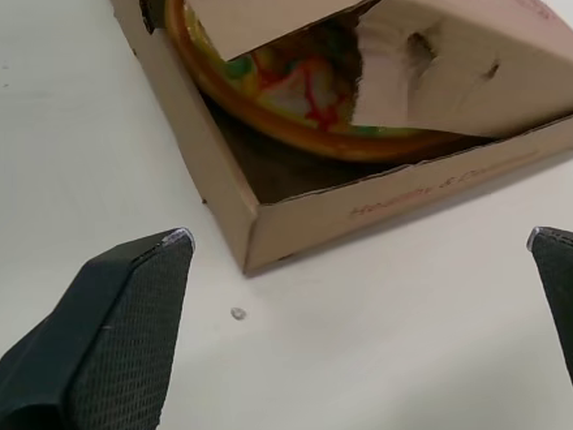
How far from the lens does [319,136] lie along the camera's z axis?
197 mm

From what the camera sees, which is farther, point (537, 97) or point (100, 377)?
point (537, 97)

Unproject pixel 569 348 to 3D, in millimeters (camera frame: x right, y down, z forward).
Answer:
(50, 24, 86)

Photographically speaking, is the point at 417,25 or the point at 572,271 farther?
the point at 417,25

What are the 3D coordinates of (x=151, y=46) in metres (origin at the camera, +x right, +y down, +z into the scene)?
(-0.053, -0.067, 0.203)

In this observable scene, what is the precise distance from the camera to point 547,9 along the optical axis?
21.3cm

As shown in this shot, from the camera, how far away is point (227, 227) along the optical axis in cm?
17.9

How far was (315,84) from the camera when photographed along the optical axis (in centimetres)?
19.4

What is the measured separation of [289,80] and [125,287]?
138 mm

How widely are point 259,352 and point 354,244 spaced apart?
57 millimetres

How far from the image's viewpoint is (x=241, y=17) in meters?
0.121

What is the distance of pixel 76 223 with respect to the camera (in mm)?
187

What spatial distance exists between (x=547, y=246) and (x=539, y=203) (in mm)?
145

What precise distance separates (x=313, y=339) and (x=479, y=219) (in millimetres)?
93

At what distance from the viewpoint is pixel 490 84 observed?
153 millimetres

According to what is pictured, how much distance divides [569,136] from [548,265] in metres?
0.160

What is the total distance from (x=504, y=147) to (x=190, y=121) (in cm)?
12.3

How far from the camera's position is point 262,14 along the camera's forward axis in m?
0.117

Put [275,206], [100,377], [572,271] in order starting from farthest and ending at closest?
[275,206]
[572,271]
[100,377]

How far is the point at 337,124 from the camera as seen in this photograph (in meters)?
0.194

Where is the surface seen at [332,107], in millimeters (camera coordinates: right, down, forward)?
(18, -42, 194)

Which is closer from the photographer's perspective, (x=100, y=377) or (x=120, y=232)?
(x=100, y=377)

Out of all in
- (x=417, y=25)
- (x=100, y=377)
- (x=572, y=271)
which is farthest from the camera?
(x=417, y=25)
